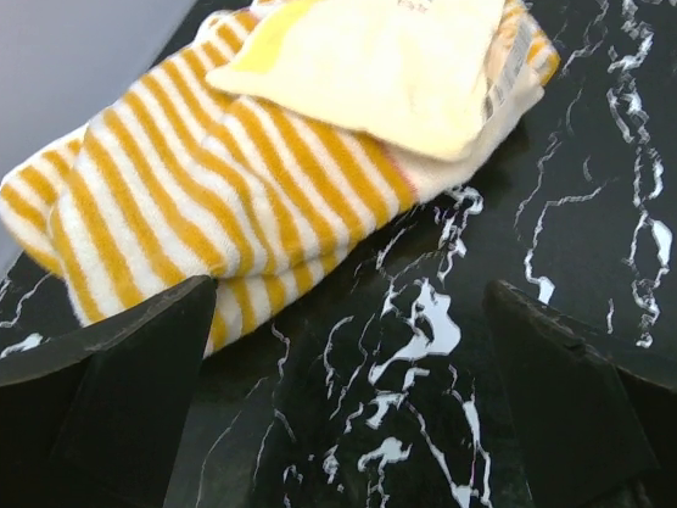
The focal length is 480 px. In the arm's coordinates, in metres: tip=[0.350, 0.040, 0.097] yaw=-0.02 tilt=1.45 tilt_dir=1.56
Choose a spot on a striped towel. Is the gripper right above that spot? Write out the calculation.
Striped towel: at (190, 180)
Going straight down, the gripper lands at: (362, 378)
Offset right in the image ~ -0.078 m
Offset up in the image ~ 0.077 m
Image right, in the arm's axes = (cos(yaw), sin(yaw)) = (cos(-0.02), sin(-0.02)) = (1.000, -0.020)
Image up, in the arm's axes = (-sin(yaw), cos(yaw)) = (0.020, 1.000)
Move = offset right * image right + offset up * image up = -0.078 * (1.000, -0.020) + 0.077 * (0.020, 1.000) = (-0.076, 0.079) m
Target = tip + move = (0.350, 0.040) + (-0.076, 0.079) = (0.274, 0.119) m
Length of the move = sqrt((-0.076)**2 + 0.079**2) = 0.110 m
Lined up (within 0.02 m)? 0.110 >= 0.02, so no
